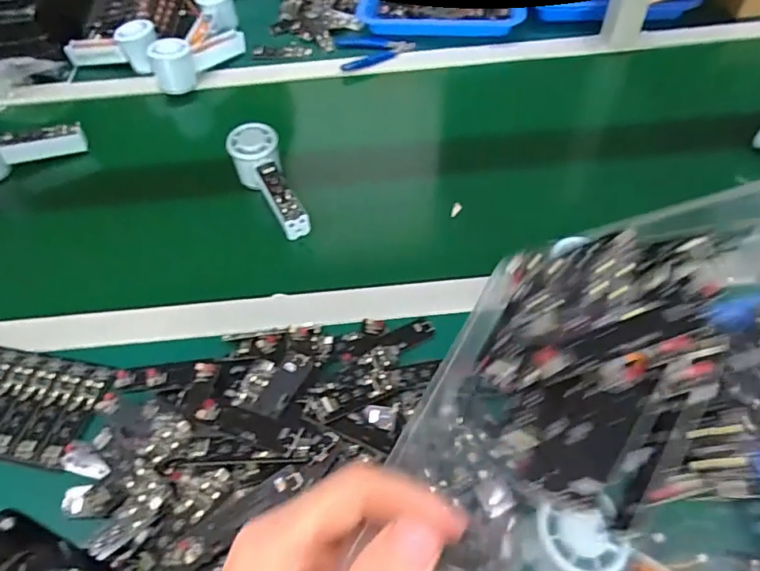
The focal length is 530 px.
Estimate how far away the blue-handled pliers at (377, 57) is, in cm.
82.2
